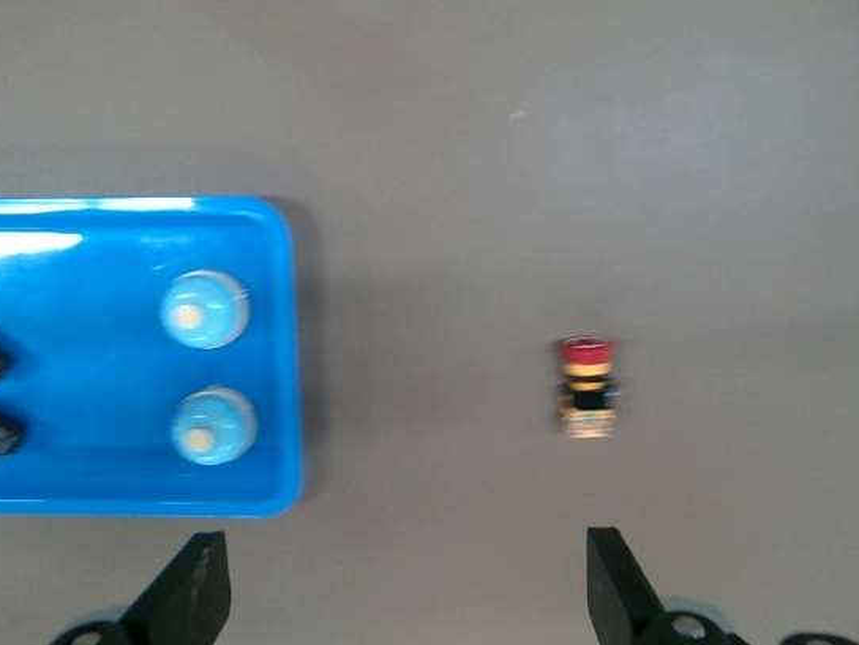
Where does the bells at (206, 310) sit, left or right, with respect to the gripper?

left

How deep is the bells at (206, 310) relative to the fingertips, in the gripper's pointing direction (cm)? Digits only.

31.2

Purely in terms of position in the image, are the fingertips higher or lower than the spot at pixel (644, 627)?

higher

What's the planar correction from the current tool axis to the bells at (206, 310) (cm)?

left 17.2, up 3.0

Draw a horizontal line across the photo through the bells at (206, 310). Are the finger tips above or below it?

below

